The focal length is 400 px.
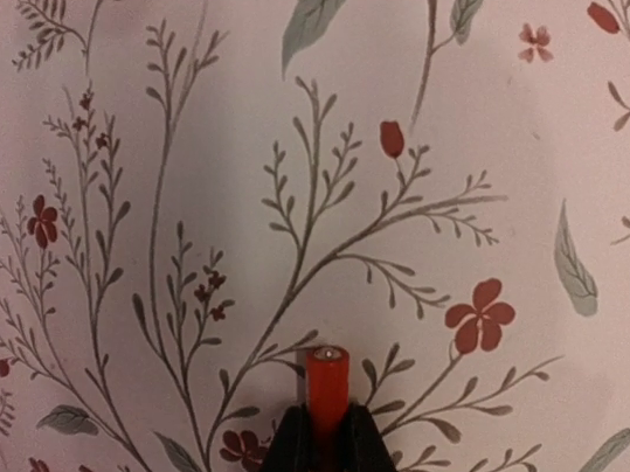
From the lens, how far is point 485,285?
0.09 metres

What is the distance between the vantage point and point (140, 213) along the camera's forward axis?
3.74 inches

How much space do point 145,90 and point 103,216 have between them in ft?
0.12

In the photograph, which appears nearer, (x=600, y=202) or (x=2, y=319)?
(x=600, y=202)

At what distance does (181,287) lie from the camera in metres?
0.10

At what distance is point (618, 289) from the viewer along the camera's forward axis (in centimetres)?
8.5

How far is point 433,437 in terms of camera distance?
95 mm

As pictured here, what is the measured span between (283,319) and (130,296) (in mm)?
42

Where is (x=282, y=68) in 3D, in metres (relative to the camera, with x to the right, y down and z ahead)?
(-0.008, -0.039, 0.087)

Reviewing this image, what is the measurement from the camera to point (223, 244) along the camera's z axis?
3.69 inches

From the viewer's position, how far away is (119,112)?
9.2 centimetres

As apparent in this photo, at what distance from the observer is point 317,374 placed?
0.292ft

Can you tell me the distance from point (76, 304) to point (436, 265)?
0.10m

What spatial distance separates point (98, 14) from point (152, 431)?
12.2cm

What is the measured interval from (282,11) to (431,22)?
0.04m

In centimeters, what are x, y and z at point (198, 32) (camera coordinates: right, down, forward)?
(-3.0, -5.0, 8.8)

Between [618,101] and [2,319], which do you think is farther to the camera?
[2,319]

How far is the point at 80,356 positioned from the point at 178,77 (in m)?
0.09

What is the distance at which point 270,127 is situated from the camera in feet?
0.29

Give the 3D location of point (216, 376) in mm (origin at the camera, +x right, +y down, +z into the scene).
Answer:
(-26, 37, 99)
